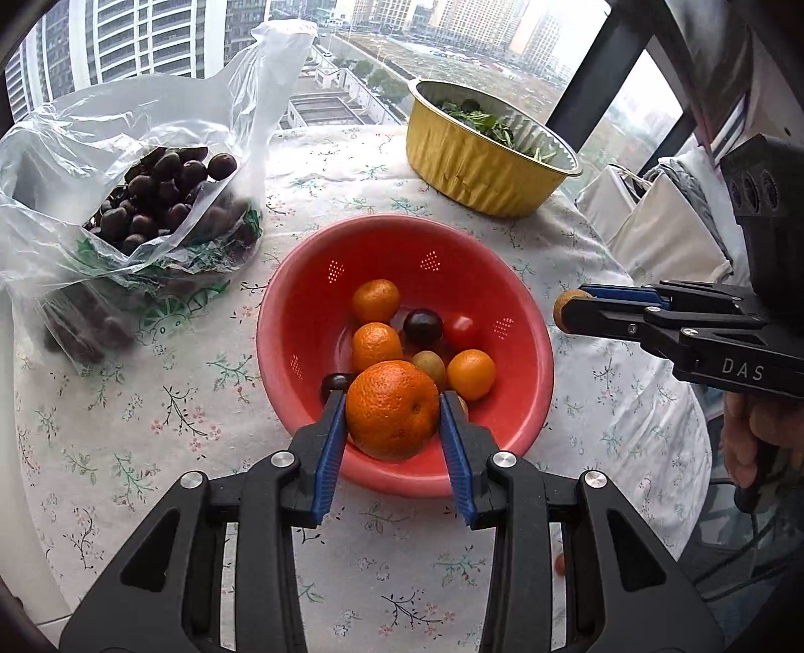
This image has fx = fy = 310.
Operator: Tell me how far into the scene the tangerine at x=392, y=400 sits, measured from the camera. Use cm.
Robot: ~10.3 centimetres
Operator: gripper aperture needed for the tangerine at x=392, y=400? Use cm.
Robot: ~3.5 centimetres
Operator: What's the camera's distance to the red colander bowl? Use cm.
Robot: ~25.2 centimetres
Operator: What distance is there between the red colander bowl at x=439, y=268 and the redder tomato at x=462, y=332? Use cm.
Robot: ~5.8 centimetres
